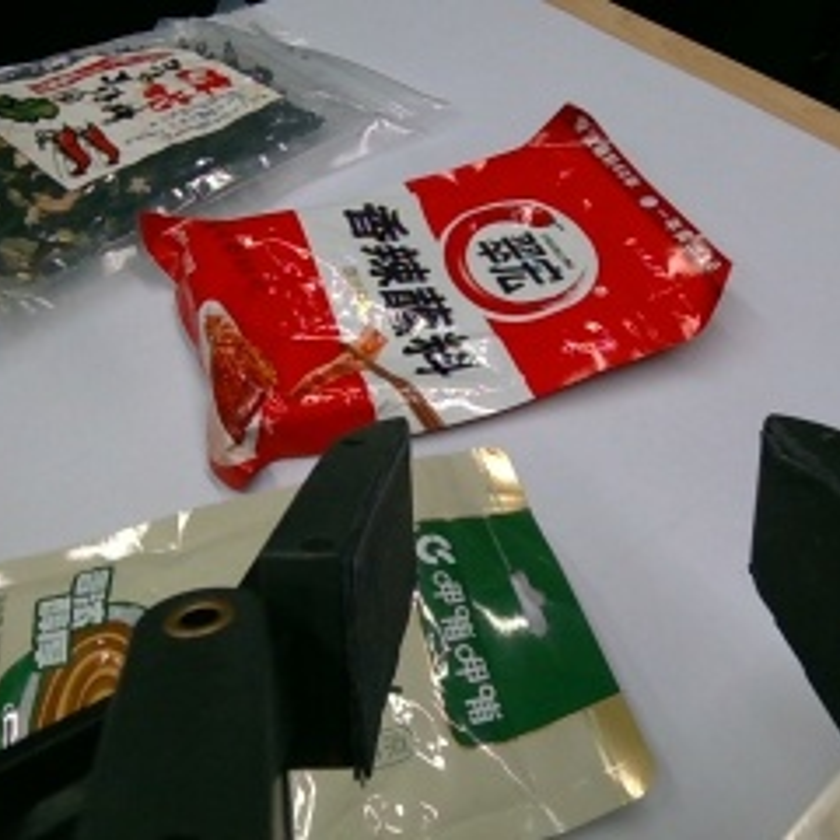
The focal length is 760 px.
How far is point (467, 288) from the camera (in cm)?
32.6
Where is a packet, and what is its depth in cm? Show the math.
Position in the image: (432, 302)
Edge pixels: (198, 350), (675, 209)
Apparent size = √((675 − 198)² + (350 − 209)²) = 497 px
True size ≈ 20.8 cm
Distance from the camera = focal length × true size / apparent size = 760 × 20.8 / 497 = 31.8 cm
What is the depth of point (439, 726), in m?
0.211
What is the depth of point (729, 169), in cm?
40.3
